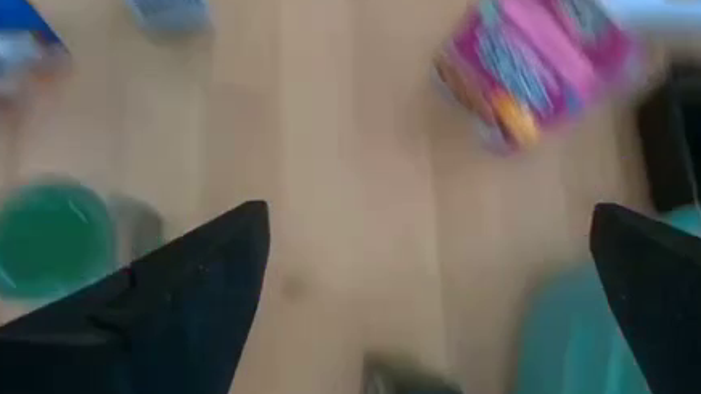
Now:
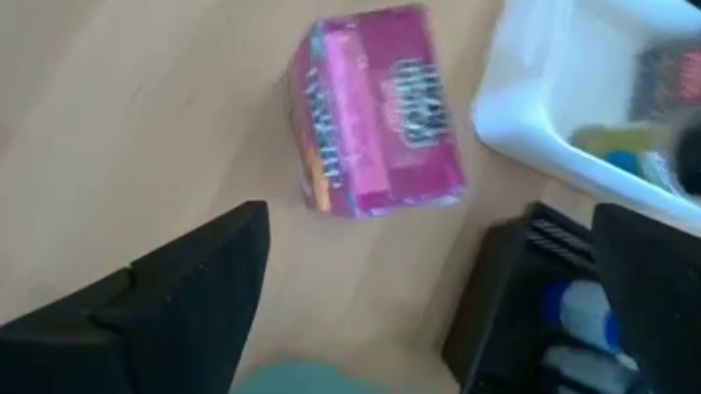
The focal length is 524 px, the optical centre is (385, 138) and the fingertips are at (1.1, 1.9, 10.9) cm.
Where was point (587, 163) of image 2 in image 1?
[695, 1]
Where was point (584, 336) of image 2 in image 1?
out of view
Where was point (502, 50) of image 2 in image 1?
out of view
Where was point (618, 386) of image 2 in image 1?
out of view
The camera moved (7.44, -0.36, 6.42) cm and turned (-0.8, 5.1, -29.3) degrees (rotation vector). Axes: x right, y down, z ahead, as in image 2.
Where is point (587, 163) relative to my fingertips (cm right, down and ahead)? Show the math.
Same point in image 1: (695, 1)
Lens distortion: small
Corrected for the turn = (695, 1) rotated by (0.8, -5.1, 29.3) degrees = (664, 151)
Shift in x = 664 - 587 = 77 px
Pixels from centre = 664 - 385 = 279 px
Depth = (focal length · move right - pixels from centre · move ahead) / shift = (524 · 7.44 - 279 · 6.42) / 77 = (3898.56 - 1791.18) / 77 = 2107.38 / 77 = 27.4 cm
Right of the camera = (x - centre x) · depth / focal length = (587 - 385) · 27.4 / 524 = 10.6 cm
Down from the camera = (y - centre y) · depth / focal length = (163 - 138) · 27.4 / 524 = 1.3 cm
Offset = (right, down, depth) - fingertips = (10.6, 1.3, 27.4) - (1.1, 1.9, 10.9) = (9.5, -0.6, 16.5) cm
Would closing now pinch that exact spot? no
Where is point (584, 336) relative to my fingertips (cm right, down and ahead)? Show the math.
Same point in image 1: out of view, so can't triangulate
Depth ≈ 30.1 cm
Right of the camera = (x - centre x) · depth / focal length = (584 - 385) · 30.1 / 524 = 11.4 cm
Down from the camera = (y - centre y) · depth / focal length = (336 - 138) · 30.1 / 524 = 11.4 cm
Offset = (right, down, depth) - fingertips = (11.4, 11.4, 30.1) - (1.1, 1.9, 10.9) = (10.3, 9.5, 19.2) cm
Would closing now pinch that exact spot? no
